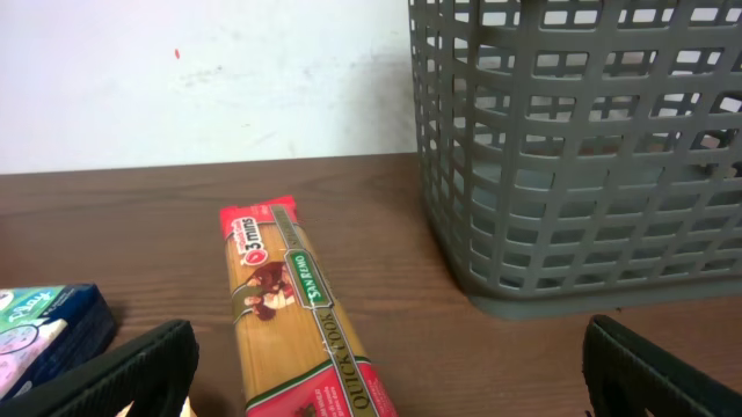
Along the gripper's pointing direction, the teal packet near (58, 324) lies ahead of the fingertips by 12.1 centimetres.
In this image, the teal packet near (58, 324) sits on the gripper's left.
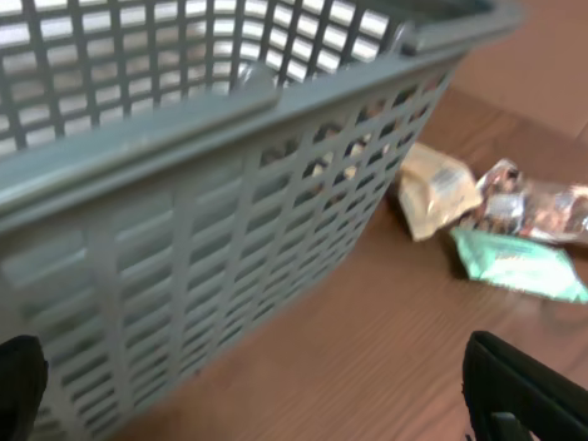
Along the gripper's pointing direction, the teal packet near (508, 261) lies ahead of the fingertips by 29.9 centimetres.
In this image, the teal packet near (508, 261) sits on the gripper's right.
